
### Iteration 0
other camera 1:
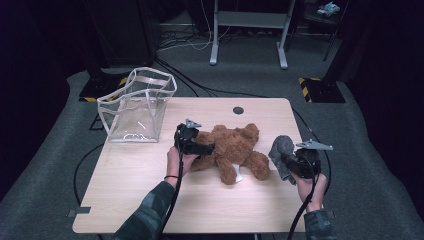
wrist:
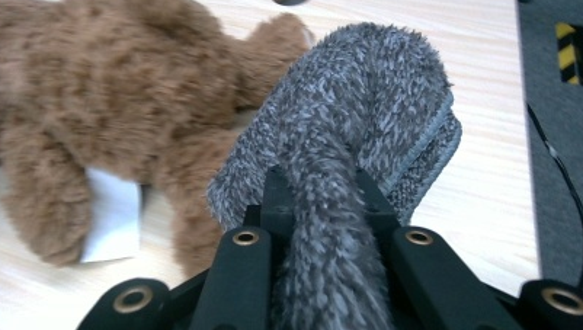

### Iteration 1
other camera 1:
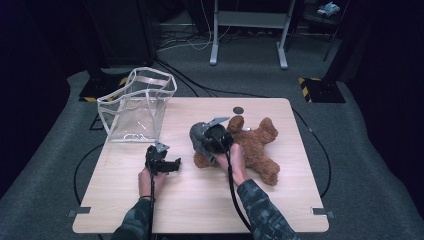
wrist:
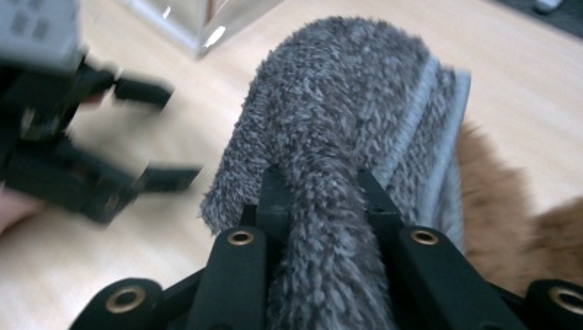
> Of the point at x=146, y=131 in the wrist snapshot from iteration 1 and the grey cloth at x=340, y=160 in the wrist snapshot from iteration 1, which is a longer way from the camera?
point at x=146, y=131 in the wrist snapshot from iteration 1
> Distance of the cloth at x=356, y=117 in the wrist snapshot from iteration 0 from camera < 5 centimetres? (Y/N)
N
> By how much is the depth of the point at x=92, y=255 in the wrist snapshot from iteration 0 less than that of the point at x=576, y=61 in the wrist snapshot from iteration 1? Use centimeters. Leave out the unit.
8.3
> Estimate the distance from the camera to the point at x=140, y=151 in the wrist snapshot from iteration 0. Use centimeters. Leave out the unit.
20.5
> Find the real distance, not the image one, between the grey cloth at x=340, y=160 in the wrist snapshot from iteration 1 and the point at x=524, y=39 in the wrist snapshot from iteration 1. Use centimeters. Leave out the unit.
34.2
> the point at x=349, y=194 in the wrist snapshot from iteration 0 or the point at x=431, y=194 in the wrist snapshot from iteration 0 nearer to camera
point at x=349, y=194 in the wrist snapshot from iteration 0
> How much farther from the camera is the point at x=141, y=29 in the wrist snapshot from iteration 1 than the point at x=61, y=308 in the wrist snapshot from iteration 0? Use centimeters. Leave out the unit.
10.7
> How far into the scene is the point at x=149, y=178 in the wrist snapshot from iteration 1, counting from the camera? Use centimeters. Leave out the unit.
19.0
